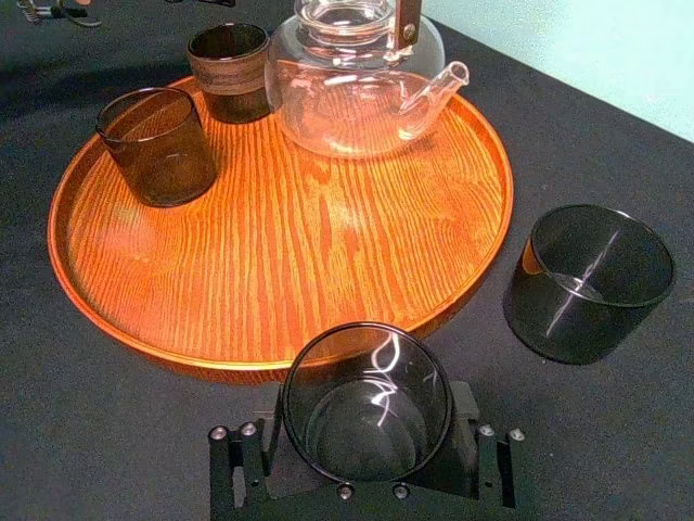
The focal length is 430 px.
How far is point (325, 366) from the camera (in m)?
0.192
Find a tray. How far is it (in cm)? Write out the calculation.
Position in the image: (324, 239)
Endpoints: (49, 217), (500, 246)
Span in the image = sqrt((500 - 49)**2 + (246 - 217)**2) = 452 px
True span ~ 30.1 cm
Distance from the camera = focal length * true span / span in the image = 430 * 30.1 / 452 = 28.6 cm
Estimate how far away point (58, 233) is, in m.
0.286
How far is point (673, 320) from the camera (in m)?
0.240
